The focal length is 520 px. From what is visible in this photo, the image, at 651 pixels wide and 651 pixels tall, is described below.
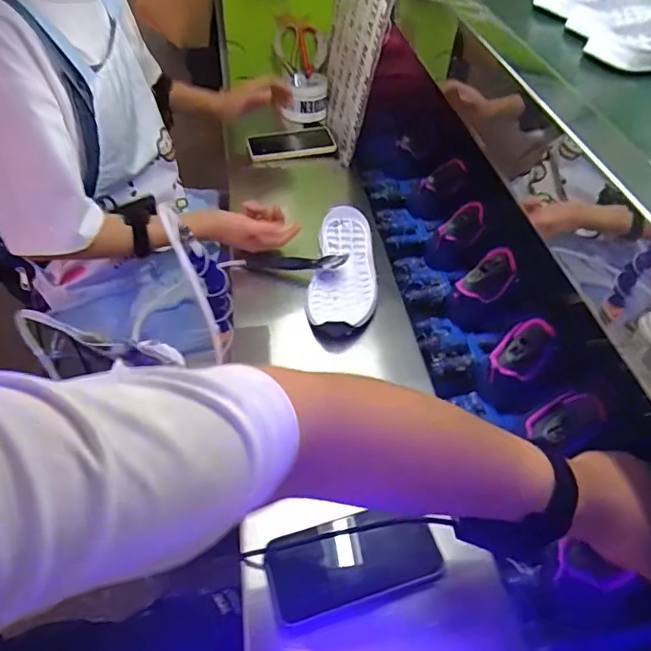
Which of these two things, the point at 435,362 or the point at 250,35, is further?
the point at 250,35

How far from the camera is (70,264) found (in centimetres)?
81.6

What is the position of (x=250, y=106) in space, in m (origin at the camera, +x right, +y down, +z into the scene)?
(-0.147, -0.432, 1.033)

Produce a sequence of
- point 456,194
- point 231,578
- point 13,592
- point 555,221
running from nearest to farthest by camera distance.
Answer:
point 13,592, point 231,578, point 555,221, point 456,194

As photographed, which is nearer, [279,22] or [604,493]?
[604,493]

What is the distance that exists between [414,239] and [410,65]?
706 millimetres

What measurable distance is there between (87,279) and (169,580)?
1.546 feet

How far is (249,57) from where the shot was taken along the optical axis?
122.6 centimetres

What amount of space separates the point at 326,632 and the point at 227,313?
41.6 cm

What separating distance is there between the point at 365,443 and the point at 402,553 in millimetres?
293

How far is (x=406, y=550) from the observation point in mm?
554

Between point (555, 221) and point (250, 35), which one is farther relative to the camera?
point (250, 35)

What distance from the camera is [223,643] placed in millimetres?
637

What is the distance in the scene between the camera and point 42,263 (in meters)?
0.82

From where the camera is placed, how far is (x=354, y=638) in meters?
0.65

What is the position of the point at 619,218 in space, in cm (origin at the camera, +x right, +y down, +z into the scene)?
(49.6, -18.0, 86.6)

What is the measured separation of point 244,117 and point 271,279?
17.25 inches

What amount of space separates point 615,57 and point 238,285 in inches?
22.08

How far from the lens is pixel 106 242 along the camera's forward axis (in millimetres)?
722

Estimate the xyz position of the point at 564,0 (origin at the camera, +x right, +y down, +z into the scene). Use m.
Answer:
(0.306, -0.416, 0.662)

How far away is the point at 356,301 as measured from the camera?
2.445ft

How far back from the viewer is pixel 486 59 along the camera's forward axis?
1260mm

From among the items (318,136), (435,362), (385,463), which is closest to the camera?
(385,463)
